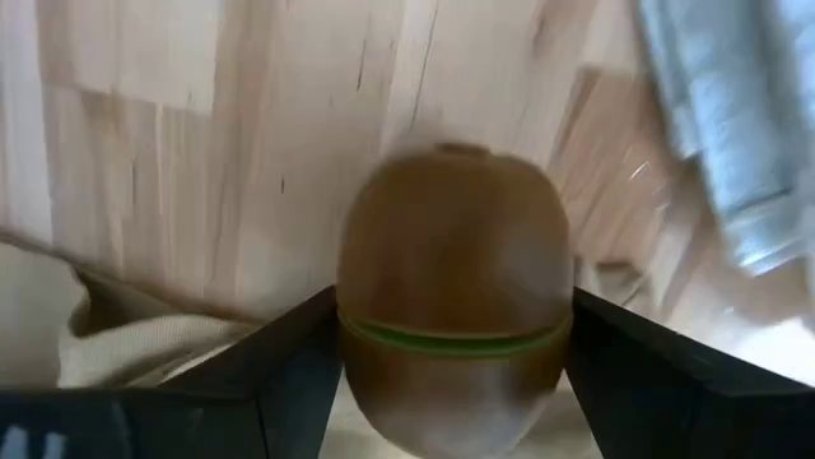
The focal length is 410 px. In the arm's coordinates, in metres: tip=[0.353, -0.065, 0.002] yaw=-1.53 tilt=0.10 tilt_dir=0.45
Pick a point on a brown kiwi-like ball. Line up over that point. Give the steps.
Brown kiwi-like ball: pixel (453, 255)
Going straight down, the gripper lands at: (455, 300)
Gap right in the picture ≈ -0.003 m
Gap up in the picture ≈ 0.023 m
Picture right, in the arm's axes = (cos(yaw), sin(yaw)) = (cos(-1.53), sin(-1.53)) = (0.041, -0.999)
Picture up, in the arm's axes = (-sin(yaw), cos(yaw)) = (0.999, 0.041)
Move = gap right × picture right + gap up × picture up = -0.003 × (0.041, -0.999) + 0.023 × (0.999, 0.041) = (0.023, 0.004) m
New position = tip + move = (0.353, -0.065) + (0.023, 0.004) = (0.376, -0.061) m
Length of the move = √(0.023² + 0.004²) = 0.023 m
Lined up to begin with (within 0.02 m)? 0.023 ≥ 0.02, so no
